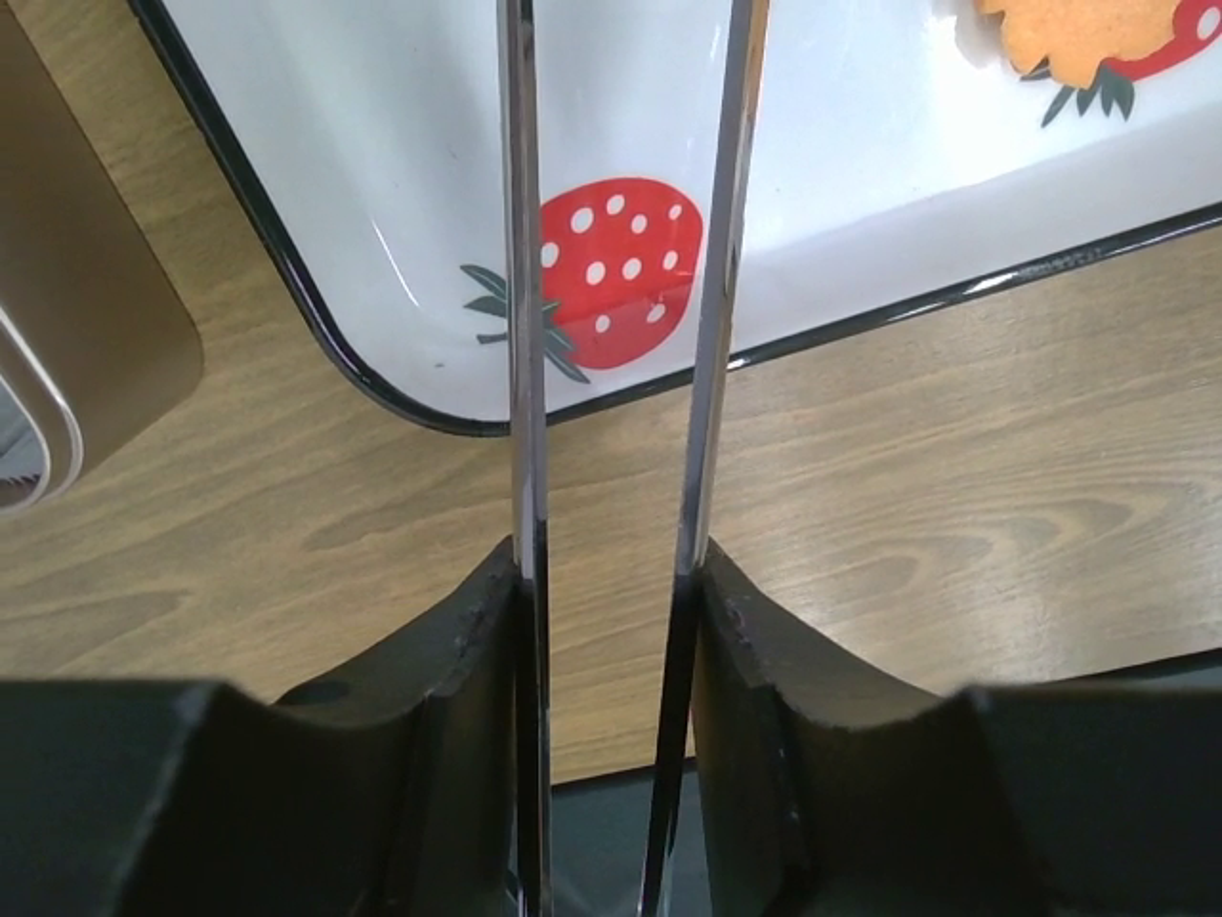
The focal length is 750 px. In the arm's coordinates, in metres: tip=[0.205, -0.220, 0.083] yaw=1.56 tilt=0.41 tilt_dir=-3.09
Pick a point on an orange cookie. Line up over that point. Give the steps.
Orange cookie: at (1075, 37)
Where the gripper would land: (617, 408)
Error right in the picture ≈ 0.095 m
Error up in the picture ≈ 0.091 m
Picture right, in the arm's axes = (cos(yaw), sin(yaw)) = (cos(1.56), sin(1.56)) = (0.011, 1.000)
Picture up, in the arm's axes = (-sin(yaw), cos(yaw)) = (-1.000, 0.011)
Move = error right × picture right + error up × picture up = 0.095 × (0.011, 1.000) + 0.091 × (-1.000, 0.011) = (-0.090, 0.096) m
New position = tip + move = (0.205, -0.220) + (-0.090, 0.096) = (0.115, -0.124) m
Distance to move = √((-0.090)² + 0.096²) = 0.132 m
Lined up to begin with (within 0.02 m)? 0.132 ≥ 0.02, so no
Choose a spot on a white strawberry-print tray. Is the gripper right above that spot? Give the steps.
White strawberry-print tray: at (927, 180)
Where the gripper would land: (617, 408)
Error right in the picture ≈ 0.075 m
Error up in the picture ≈ 0.062 m
Picture right, in the arm's axes = (cos(yaw), sin(yaw)) = (cos(1.56), sin(1.56)) = (0.011, 1.000)
Picture up, in the arm's axes = (-sin(yaw), cos(yaw)) = (-1.000, 0.011)
Move = error right × picture right + error up × picture up = 0.075 × (0.011, 1.000) + 0.062 × (-1.000, 0.011) = (-0.061, 0.076) m
New position = tip + move = (0.205, -0.220) + (-0.061, 0.076) = (0.144, -0.144) m
Distance to move = √((-0.061)² + 0.076²) = 0.097 m
Lined up (within 0.02 m)? 0.097 ≥ 0.02, so no
